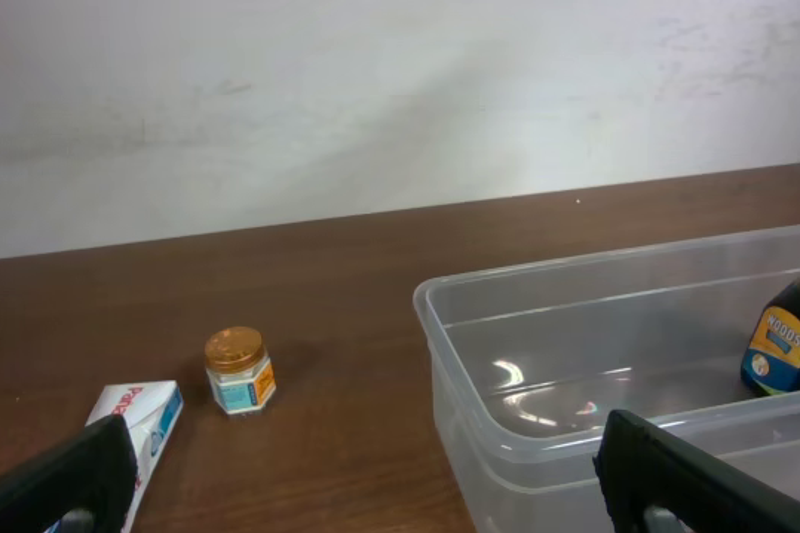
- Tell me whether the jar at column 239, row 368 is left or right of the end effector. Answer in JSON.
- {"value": "left"}
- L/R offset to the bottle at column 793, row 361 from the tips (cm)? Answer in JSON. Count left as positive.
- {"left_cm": -25.6}
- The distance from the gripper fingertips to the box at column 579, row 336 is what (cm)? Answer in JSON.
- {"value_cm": 26.7}
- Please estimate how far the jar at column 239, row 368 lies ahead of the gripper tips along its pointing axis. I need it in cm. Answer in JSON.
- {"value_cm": 18.5}
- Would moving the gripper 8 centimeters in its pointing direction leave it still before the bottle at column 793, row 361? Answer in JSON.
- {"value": true}
